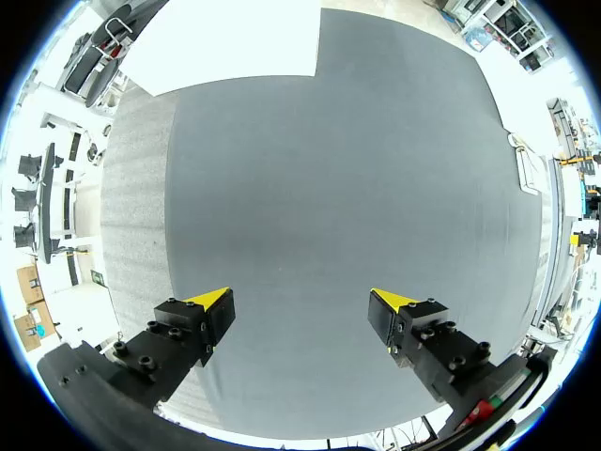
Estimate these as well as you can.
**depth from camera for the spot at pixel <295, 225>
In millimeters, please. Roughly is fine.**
315

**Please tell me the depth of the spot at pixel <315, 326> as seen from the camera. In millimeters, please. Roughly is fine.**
321

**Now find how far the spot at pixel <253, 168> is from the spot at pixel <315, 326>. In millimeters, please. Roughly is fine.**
293

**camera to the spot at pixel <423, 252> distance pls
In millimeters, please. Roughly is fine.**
315

